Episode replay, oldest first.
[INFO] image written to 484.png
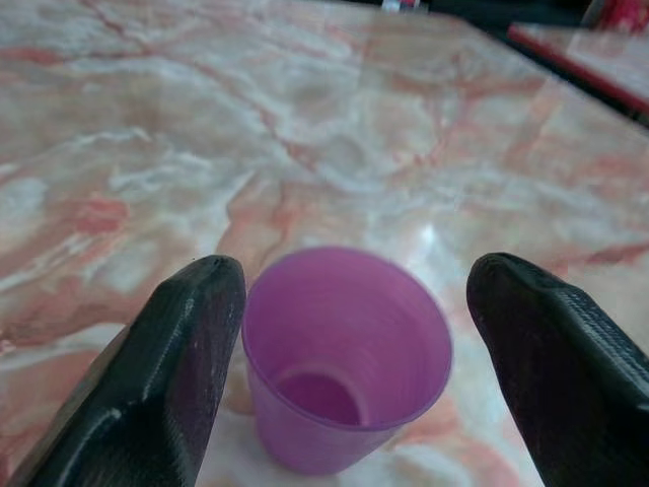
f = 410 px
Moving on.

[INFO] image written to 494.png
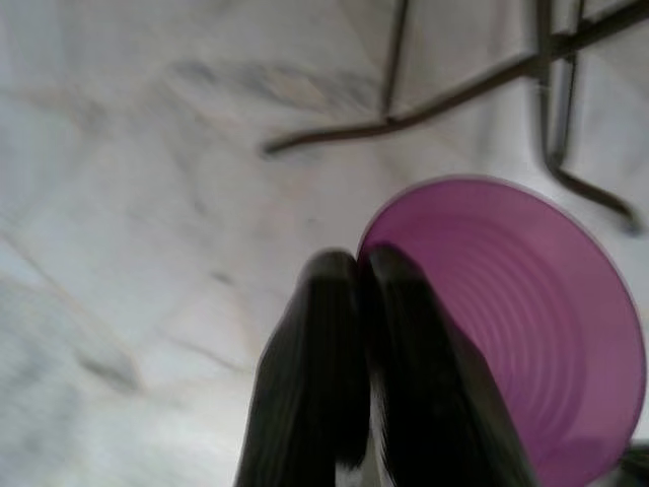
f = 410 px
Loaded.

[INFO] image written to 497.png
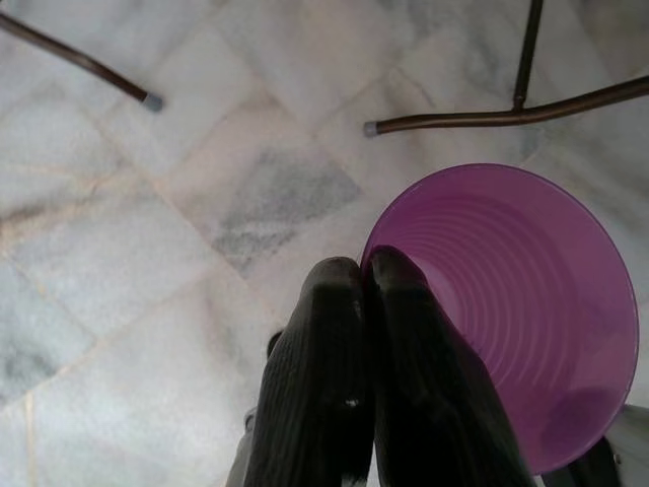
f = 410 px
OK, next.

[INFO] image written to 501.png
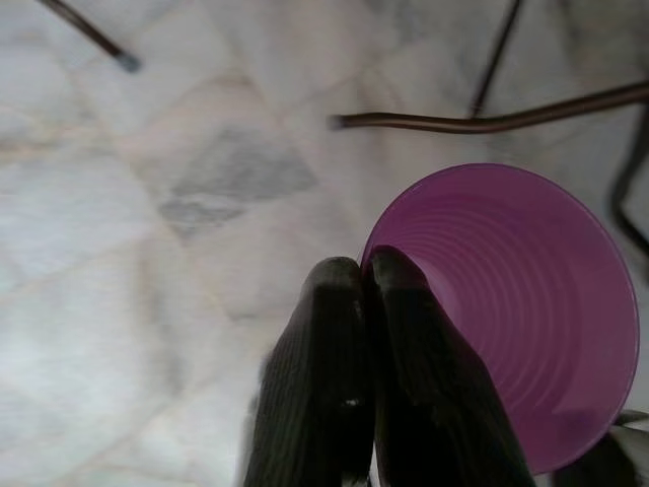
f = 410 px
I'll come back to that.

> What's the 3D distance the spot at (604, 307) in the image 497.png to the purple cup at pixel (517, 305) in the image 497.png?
Approximately 2.7 cm
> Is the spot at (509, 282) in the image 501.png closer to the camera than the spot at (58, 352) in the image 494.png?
Yes
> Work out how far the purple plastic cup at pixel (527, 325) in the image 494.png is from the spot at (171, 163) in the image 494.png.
Approximately 73.8 cm
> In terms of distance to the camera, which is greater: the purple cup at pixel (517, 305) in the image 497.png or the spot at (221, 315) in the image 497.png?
The spot at (221, 315) in the image 497.png
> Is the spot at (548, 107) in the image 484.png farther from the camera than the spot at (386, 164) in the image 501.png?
No
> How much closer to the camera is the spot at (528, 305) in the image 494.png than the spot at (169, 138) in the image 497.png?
57.0 cm
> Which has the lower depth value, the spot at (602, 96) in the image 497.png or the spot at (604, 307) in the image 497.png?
The spot at (604, 307) in the image 497.png
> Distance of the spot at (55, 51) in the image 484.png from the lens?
Approximately 45.3 cm
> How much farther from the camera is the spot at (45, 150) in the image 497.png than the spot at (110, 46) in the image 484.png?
19.4 cm
